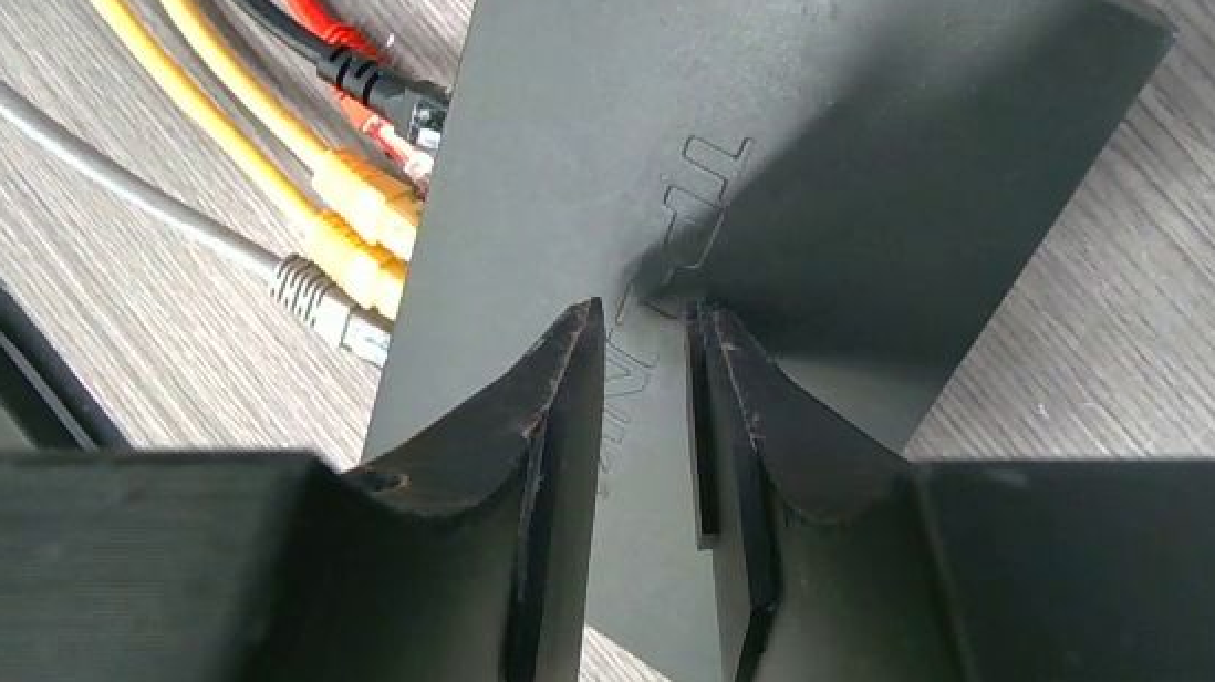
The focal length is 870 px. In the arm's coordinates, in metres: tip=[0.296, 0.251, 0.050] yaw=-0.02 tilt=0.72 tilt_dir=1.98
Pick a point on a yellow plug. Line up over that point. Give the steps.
Yellow plug: pixel (381, 204)
Spot straight below the gripper: (655, 321)
Gap right in the image: about -0.067 m
Gap up in the image: about 0.013 m
Image right, in the arm's axes = (cos(yaw), sin(yaw)) = (cos(-0.02), sin(-0.02)) = (1.000, -0.020)
Image up, in the arm's axes = (-sin(yaw), cos(yaw)) = (0.020, 1.000)
Move = gap right * image right + gap up * image up = -0.067 * (1.000, -0.020) + 0.013 * (0.020, 1.000) = (-0.067, 0.014) m
Target = tip + move = (0.296, 0.251) + (-0.067, 0.014) = (0.229, 0.265) m
Length of the move = sqrt((-0.067)^2 + 0.014^2) = 0.068 m
Lined up before the move (within 0.02 m)? 0.068 >= 0.02, so no
